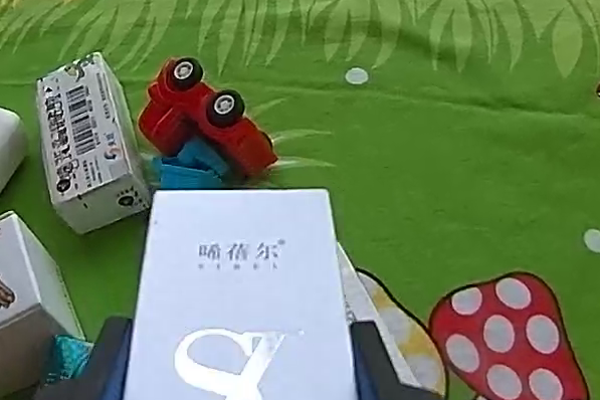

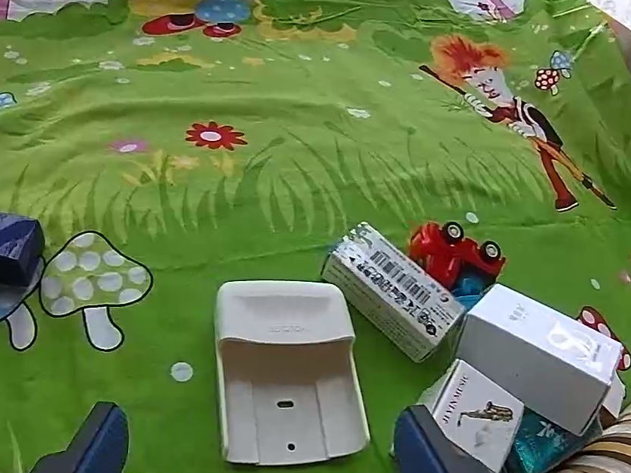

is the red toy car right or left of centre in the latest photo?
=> right
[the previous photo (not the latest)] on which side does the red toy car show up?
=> left
